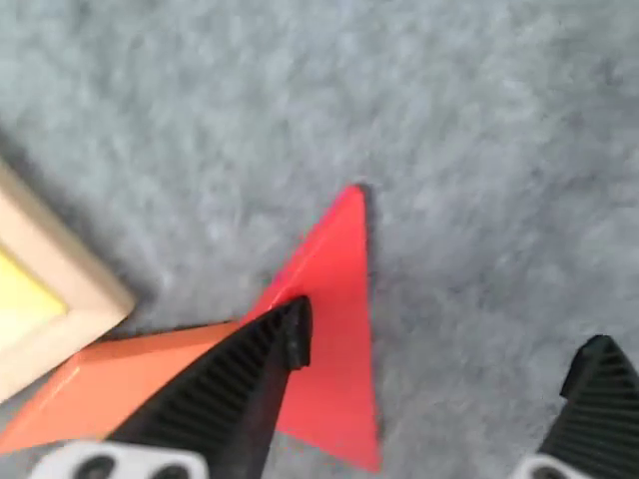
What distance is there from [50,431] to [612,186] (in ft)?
0.518

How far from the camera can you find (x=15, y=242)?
0.099m

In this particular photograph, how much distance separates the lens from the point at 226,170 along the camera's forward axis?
0.104 metres

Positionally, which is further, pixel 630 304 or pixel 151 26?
pixel 630 304

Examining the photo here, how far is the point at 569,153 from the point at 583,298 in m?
0.042

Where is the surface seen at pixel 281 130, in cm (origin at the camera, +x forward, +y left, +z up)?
(10.1, 0.7, 2.3)

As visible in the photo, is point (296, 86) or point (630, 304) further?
point (630, 304)

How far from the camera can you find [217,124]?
0.329 ft

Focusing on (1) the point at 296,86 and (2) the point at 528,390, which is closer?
(1) the point at 296,86

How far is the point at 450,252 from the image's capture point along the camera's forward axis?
0.377ft

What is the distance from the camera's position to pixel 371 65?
0.317ft

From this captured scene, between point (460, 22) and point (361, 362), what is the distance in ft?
0.288

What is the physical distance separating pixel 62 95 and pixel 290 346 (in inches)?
2.94

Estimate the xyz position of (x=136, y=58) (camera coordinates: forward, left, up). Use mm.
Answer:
(94, 37, 36)

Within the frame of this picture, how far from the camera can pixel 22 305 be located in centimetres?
10.6

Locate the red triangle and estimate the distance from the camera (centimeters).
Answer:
[334,300], 11.7 centimeters

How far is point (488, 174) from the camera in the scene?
108 millimetres

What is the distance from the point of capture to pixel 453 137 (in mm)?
104
